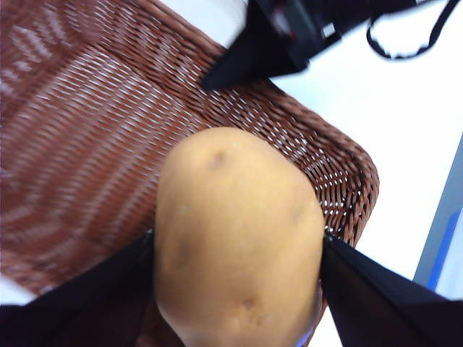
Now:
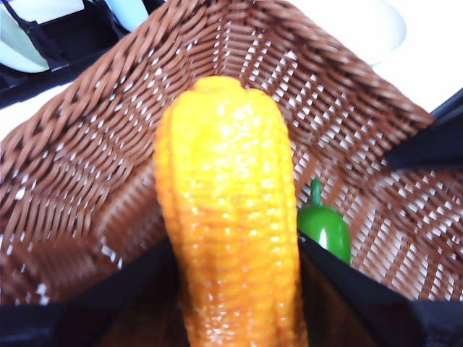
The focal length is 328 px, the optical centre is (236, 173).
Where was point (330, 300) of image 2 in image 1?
on the gripper
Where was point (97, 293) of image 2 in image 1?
on the gripper
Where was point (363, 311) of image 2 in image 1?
on the gripper
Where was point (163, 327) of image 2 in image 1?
on the gripper
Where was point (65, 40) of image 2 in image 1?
out of view
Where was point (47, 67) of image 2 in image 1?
out of view
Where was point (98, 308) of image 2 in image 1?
on the gripper
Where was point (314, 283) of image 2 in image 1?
on the gripper
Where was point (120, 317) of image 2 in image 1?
on the gripper
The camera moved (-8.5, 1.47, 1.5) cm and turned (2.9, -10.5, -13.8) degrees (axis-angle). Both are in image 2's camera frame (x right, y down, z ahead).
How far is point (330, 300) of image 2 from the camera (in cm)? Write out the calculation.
In image 1: it moves with the camera, so can't triangulate
Estimated depth ~ 9.0 cm
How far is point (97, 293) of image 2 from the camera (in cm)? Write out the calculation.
In image 1: it moves with the camera, so can't triangulate
Estimated depth ~ 8.3 cm
